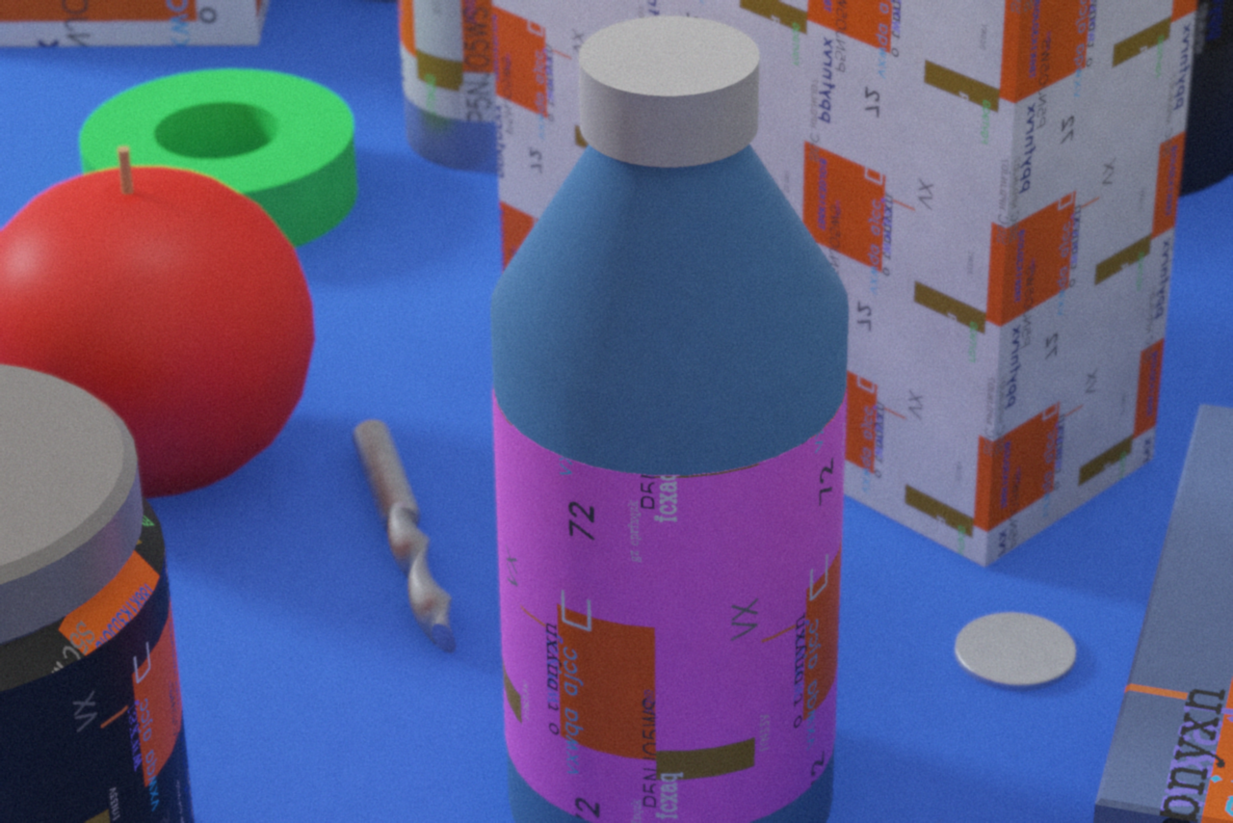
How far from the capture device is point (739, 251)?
524 mm

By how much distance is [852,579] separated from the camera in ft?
2.18

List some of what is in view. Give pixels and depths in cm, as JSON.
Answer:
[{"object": "bottle", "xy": [669, 459], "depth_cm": 52.8}]

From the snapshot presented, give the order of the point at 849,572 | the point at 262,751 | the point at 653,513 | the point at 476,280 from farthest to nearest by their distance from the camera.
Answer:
the point at 476,280 → the point at 849,572 → the point at 262,751 → the point at 653,513

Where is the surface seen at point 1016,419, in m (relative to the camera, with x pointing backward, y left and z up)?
(-0.652, -0.083, -0.002)

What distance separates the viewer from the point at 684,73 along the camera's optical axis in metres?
0.52

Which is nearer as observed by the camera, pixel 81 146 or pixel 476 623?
pixel 476 623

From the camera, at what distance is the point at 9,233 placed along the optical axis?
26.38 inches

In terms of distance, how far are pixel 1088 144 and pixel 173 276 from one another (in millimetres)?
189

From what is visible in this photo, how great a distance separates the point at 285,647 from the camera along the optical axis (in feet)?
2.12

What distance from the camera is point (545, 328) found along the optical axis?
0.53 metres

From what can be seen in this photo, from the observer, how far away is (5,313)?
659 mm

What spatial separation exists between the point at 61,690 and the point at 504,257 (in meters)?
0.25

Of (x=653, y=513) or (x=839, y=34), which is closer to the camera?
(x=653, y=513)

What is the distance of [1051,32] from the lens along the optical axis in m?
0.61

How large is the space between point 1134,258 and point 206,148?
269 mm

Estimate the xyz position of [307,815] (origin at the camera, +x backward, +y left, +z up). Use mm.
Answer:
(-601, 59, -77)

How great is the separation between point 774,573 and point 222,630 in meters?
0.15
